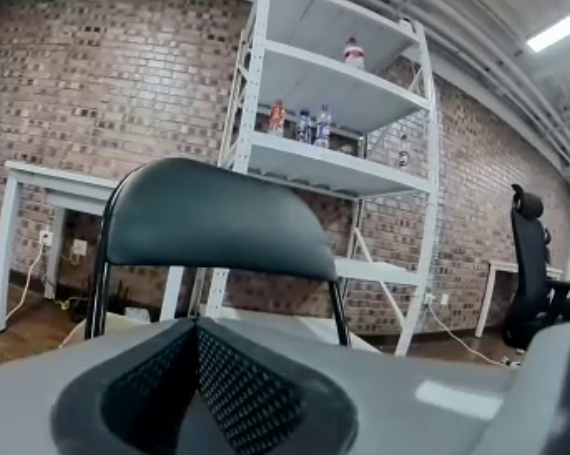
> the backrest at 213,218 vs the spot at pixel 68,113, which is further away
the spot at pixel 68,113
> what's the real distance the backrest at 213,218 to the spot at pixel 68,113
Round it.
156 cm
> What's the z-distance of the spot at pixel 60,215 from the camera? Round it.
106 cm
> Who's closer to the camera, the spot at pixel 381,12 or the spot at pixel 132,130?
the spot at pixel 132,130
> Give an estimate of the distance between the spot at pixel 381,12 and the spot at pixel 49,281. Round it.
329 cm
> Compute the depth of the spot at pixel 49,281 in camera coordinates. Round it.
103 cm
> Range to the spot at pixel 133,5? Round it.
117 cm
